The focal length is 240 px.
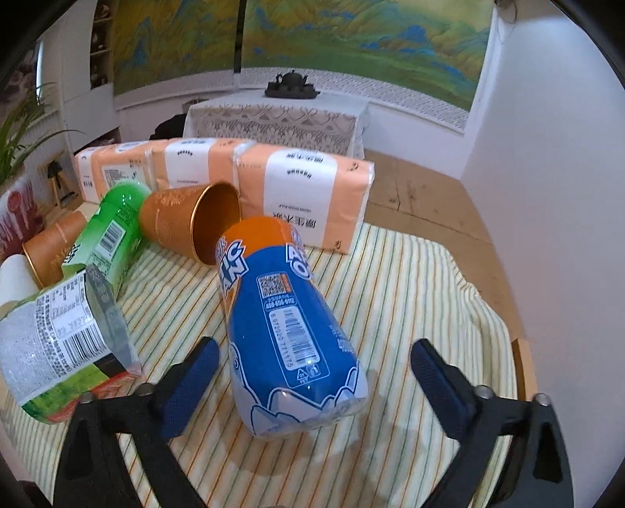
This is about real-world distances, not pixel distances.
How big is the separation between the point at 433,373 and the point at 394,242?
0.189 meters

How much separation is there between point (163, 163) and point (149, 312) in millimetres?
155

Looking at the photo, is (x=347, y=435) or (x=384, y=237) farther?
(x=384, y=237)

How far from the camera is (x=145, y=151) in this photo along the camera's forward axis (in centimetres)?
19.5

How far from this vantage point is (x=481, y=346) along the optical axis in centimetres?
19.6

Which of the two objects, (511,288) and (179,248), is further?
(511,288)

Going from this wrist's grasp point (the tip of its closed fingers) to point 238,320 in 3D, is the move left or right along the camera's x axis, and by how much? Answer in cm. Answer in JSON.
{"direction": "left", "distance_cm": 3.8}

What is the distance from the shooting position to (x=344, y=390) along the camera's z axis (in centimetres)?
9.3

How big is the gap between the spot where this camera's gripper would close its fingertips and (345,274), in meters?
0.098

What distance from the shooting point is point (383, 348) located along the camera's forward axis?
0.170 m

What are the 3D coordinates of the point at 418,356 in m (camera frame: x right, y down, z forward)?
(0.048, 0.039, 0.097)

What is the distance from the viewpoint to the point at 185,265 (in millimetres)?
203

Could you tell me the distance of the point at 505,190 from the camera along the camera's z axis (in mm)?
799

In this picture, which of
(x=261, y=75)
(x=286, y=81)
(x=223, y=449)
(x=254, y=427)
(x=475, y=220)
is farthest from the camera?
(x=261, y=75)

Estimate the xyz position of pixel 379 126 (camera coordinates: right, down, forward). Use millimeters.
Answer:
(407, -889, 1255)

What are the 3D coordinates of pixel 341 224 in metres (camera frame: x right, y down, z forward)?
(0.024, -0.040, 0.207)

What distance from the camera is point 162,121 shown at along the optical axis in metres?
1.463

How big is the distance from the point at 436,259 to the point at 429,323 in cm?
8.9

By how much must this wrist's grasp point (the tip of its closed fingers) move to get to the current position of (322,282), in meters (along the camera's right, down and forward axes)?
(0.007, -0.026, 0.080)

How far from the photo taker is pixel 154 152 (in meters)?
0.196

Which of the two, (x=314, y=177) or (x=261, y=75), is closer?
(x=314, y=177)

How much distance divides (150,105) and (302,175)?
2.267 m

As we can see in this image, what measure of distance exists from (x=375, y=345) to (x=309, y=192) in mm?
130

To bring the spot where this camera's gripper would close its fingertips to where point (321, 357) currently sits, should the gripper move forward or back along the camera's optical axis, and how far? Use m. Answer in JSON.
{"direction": "back", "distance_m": 0.032}

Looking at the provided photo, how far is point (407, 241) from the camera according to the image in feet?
0.842

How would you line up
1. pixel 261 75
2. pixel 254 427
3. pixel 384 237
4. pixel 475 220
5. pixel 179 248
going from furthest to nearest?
pixel 261 75
pixel 475 220
pixel 384 237
pixel 179 248
pixel 254 427

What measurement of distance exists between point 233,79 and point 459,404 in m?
1.826
